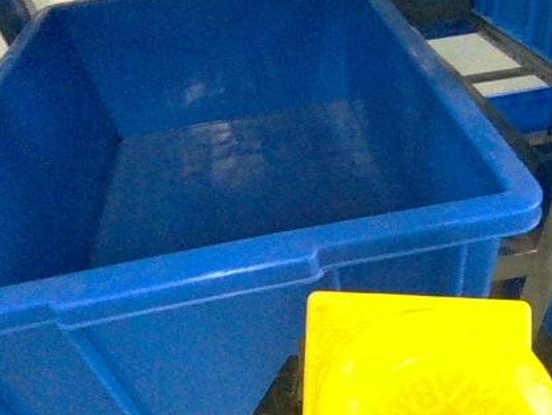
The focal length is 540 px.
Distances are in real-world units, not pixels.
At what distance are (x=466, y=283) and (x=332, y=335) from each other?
0.221 meters

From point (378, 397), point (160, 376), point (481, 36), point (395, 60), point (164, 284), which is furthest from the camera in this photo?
point (481, 36)

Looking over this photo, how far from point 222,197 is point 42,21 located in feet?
0.835

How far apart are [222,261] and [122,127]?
511 millimetres

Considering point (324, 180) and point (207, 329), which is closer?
point (207, 329)

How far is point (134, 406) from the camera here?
0.317 metres

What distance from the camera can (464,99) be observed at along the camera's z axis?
336 mm

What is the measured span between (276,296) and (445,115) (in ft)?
0.545

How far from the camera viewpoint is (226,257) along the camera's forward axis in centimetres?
24.6

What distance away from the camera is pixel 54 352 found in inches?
11.00

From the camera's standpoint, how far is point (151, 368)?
0.293 metres

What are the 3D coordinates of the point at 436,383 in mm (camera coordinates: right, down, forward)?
(18, 20, 58)

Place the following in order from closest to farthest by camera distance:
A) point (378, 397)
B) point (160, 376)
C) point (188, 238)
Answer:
point (378, 397) → point (160, 376) → point (188, 238)

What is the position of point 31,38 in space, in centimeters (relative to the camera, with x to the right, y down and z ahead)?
(-23.3, -16.1, 56.2)

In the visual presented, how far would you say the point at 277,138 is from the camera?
0.663m

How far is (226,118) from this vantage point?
713 millimetres

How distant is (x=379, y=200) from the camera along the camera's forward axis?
537mm

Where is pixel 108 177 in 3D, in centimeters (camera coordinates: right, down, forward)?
(-19.1, -3.3, 65.0)

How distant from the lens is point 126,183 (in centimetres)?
64.3

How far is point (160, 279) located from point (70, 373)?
94 mm

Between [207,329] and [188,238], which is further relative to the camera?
[188,238]

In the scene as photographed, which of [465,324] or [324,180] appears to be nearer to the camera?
[465,324]

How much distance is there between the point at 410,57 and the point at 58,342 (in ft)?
0.989
